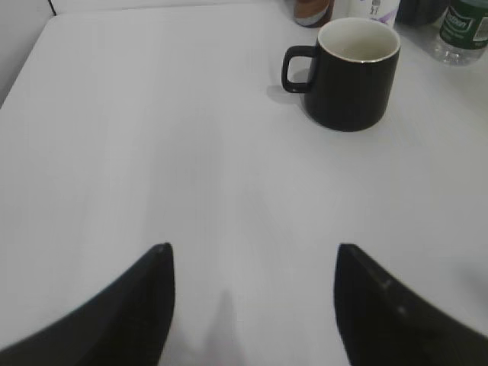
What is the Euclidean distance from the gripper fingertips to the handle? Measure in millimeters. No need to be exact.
311
